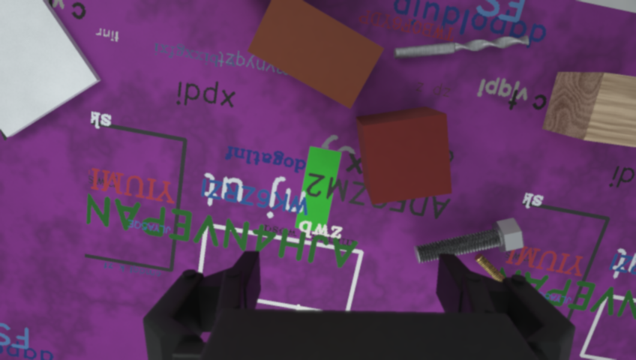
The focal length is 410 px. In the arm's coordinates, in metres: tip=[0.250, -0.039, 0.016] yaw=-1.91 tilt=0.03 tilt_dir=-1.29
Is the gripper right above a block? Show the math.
Block: at (315, 49)
Where the gripper would land: (337, 198)
Gap right in the picture ≈ -0.014 m
Gap up in the picture ≈ 0.088 m
Picture right, in the arm's axes = (cos(yaw), sin(yaw)) = (cos(-1.91), sin(-1.91)) = (-0.333, -0.943)
Picture up, in the arm's axes = (-sin(yaw), cos(yaw)) = (0.943, -0.333)
Move = gap right × picture right + gap up × picture up = -0.014 × (-0.333, -0.943) + 0.088 × (0.943, -0.333) = (0.088, -0.016) m
Target = tip + move = (0.250, -0.039) + (0.088, -0.016) = (0.338, -0.055) m
Length of the move = √(0.088² + (-0.016)²) = 0.089 m
Lined up (within 0.02 m)? 0.089 ≥ 0.02, so no
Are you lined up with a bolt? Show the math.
Bolt: at (496, 235)
Where the gripper would land: (337, 198)
Gap right in the picture ≈ 0.099 m
Gap up in the picture ≈ -0.019 m
Picture right, in the arm's axes = (cos(yaw), sin(yaw)) = (cos(-1.91), sin(-1.91)) = (-0.333, -0.943)
Picture up, in the arm's axes = (-sin(yaw), cos(yaw)) = (0.943, -0.333)
Move = gap right × picture right + gap up × picture up = 0.099 × (-0.333, -0.943) + (-0.019) × (0.943, -0.333) = (-0.051, -0.087) m
Target = tip + move = (0.250, -0.039) + (-0.051, -0.087) = (0.199, -0.126) m
Length of the move = √((-0.051)² + (-0.087)²) = 0.101 m
Lined up (within 0.02 m)? 0.101 ≥ 0.02, so no
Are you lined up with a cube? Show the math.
Cube: at (404, 154)
Where the gripper would land: (337, 198)
Gap right in the picture ≈ 0.033 m
Gap up in the picture ≈ 0.037 m
Picture right, in the arm's axes = (cos(yaw), sin(yaw)) = (cos(-1.91), sin(-1.91)) = (-0.333, -0.943)
Picture up, in the arm's axes = (-sin(yaw), cos(yaw)) = (0.943, -0.333)
Move = gap right × picture right + gap up × picture up = 0.033 × (-0.333, -0.943) + 0.037 × (0.943, -0.333) = (0.024, -0.043) m
Target = tip + move = (0.250, -0.039) + (0.024, -0.043) = (0.274, -0.082) m
Length of the move = √(0.024² + (-0.043)²) = 0.049 m
Lined up (within 0.02 m)? 0.049 ≥ 0.02, so no
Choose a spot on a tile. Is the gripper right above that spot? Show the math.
Tile: at (37, 64)
Where the gripper would land: (337, 198)
Gap right in the picture ≈ -0.175 m
Gap up in the picture ≈ 0.081 m
Picture right, in the arm's axes = (cos(yaw), sin(yaw)) = (cos(-1.91), sin(-1.91)) = (-0.333, -0.943)
Picture up, in the arm's axes = (-sin(yaw), cos(yaw)) = (0.943, -0.333)
Move = gap right × picture right + gap up × picture up = -0.175 × (-0.333, -0.943) + 0.081 × (0.943, -0.333) = (0.135, 0.138) m
Target = tip + move = (0.250, -0.039) + (0.135, 0.138) = (0.385, 0.099) m
Length of the move = √(0.135² + 0.138²) = 0.193 m
Lined up (within 0.02 m)? 0.193 ≥ 0.02, so no
